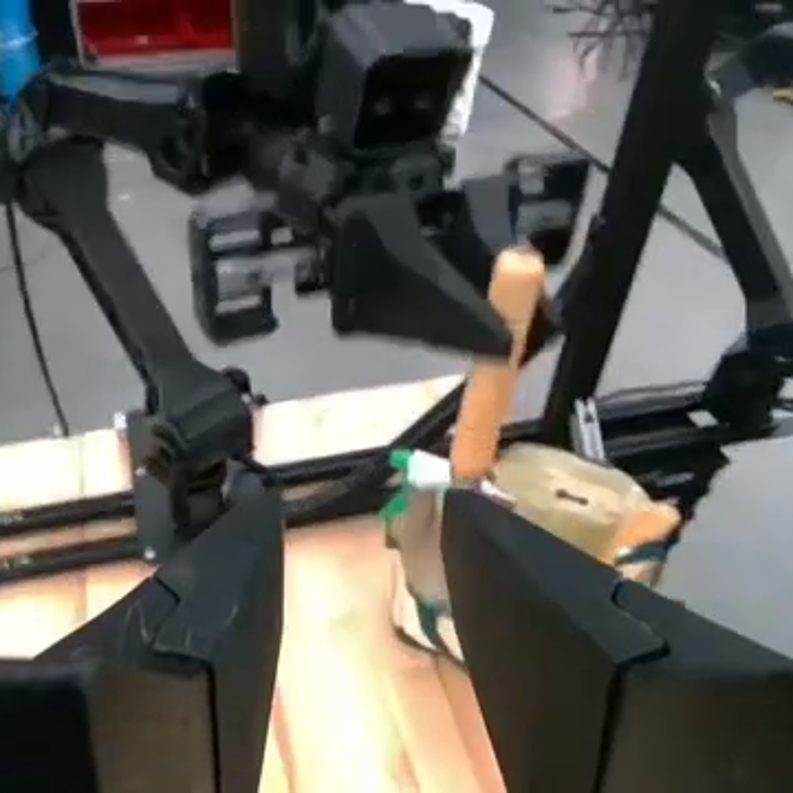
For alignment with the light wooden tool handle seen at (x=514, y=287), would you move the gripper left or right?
right
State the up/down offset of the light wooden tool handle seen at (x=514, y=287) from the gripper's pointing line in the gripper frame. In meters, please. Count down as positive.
-0.010
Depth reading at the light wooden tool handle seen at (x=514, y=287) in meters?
0.238
